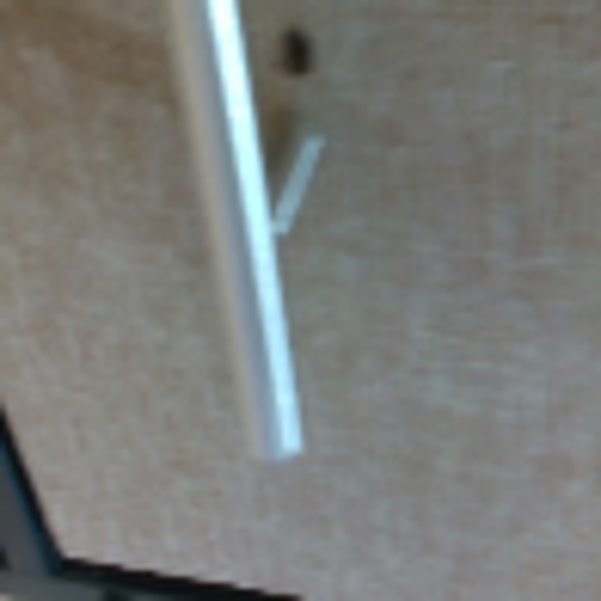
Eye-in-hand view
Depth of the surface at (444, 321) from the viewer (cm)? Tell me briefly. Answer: The surface at (444, 321) sits about 15.6 cm away.
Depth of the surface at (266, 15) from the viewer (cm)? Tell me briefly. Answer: The surface at (266, 15) sits about 13.3 cm away.
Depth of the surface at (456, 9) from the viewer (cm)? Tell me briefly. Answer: The surface at (456, 9) sits about 12.5 cm away.
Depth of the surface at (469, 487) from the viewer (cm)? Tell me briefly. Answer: The surface at (469, 487) sits about 17.9 cm away.
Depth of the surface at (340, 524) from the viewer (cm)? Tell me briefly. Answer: The surface at (340, 524) sits about 19.8 cm away.
